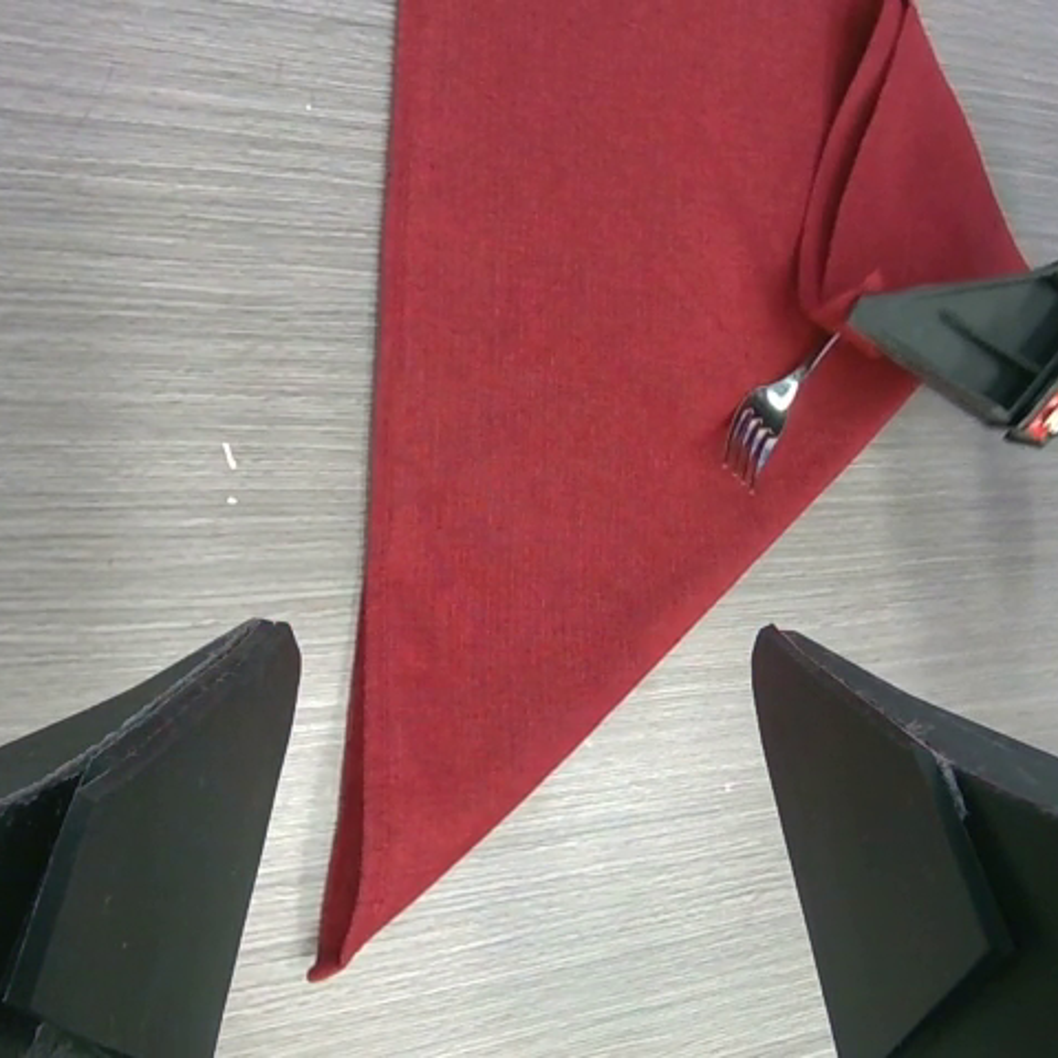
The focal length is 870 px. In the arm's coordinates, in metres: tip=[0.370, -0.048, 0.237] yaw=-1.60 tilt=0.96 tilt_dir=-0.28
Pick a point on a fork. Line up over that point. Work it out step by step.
Fork: at (757, 424)
Going straight down, the gripper lands at: (344, 599)
Error right in the picture ≈ 0.194 m
Error up in the picture ≈ 0.083 m
Picture right, in the arm's axes = (cos(yaw), sin(yaw)) = (cos(-1.60), sin(-1.60)) = (-0.029, -1.000)
Picture up, in the arm's axes = (-sin(yaw), cos(yaw)) = (1.000, -0.029)
Move = error right × picture right + error up × picture up = 0.194 × (-0.029, -1.000) + 0.083 × (1.000, -0.029) = (0.077, -0.196) m
Goal = tip + move = (0.370, -0.048) + (0.077, -0.196) = (0.447, -0.244) m
Distance to move = √(0.077² + (-0.196)²) = 0.211 m
Lined up to begin with (within 0.02 m)? 0.211 ≥ 0.02, so no
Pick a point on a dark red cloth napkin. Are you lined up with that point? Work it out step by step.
Dark red cloth napkin: at (651, 197)
Going straight down, the gripper lands at: (344, 599)
Error right in the picture ≈ 0.138 m
Error up in the picture ≈ 0.186 m
Picture right, in the arm's axes = (cos(yaw), sin(yaw)) = (cos(-1.60), sin(-1.60)) = (-0.029, -1.000)
Picture up, in the arm's axes = (-sin(yaw), cos(yaw)) = (1.000, -0.029)
Move = error right × picture right + error up × picture up = 0.138 × (-0.029, -1.000) + 0.186 × (1.000, -0.029) = (0.182, -0.143) m
Goal = tip + move = (0.370, -0.048) + (0.182, -0.143) = (0.552, -0.191) m
Distance to move = √(0.182² + (-0.143)²) = 0.231 m
Lined up (within 0.02 m)? 0.231 ≥ 0.02, so no
